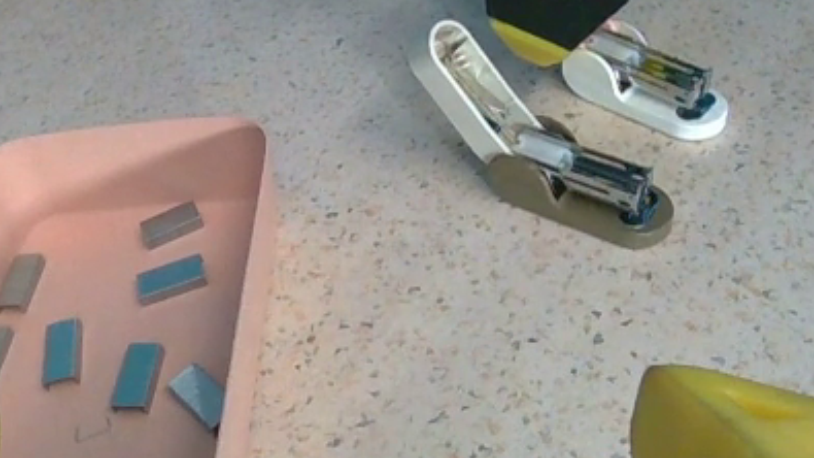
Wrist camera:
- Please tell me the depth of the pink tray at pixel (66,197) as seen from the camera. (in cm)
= 36
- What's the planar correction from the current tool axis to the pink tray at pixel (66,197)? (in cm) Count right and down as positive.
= [-11, 12]
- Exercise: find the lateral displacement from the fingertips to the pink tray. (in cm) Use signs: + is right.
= -11
